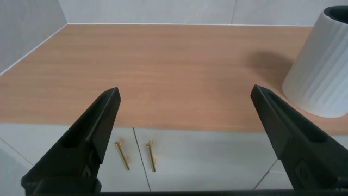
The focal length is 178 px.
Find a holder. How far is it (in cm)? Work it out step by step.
Pixel: (320, 65)
Opposite edges: (315, 23), (315, 114)
Apparent span = 114 - 23 = 91 px
Actual span ~ 19.5 cm
Distance = focal length * actual span / apparent span = 178 * 19.5 / 91 = 38.1 cm
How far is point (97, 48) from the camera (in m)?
0.657
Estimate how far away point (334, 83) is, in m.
0.343
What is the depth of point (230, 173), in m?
0.590
